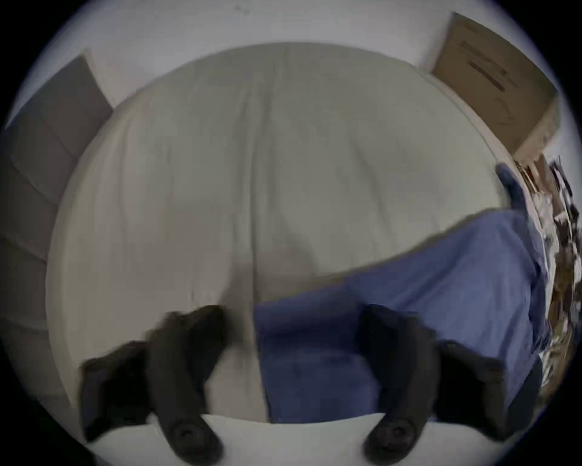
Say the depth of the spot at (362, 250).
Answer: 10.0 cm.
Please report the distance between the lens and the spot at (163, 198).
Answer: 12.1 cm.
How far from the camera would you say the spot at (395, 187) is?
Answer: 11.4 cm.
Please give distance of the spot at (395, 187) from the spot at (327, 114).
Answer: 10.1 cm.
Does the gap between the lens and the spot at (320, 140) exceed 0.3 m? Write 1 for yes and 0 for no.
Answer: 0
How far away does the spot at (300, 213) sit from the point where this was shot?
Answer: 11.0 cm.
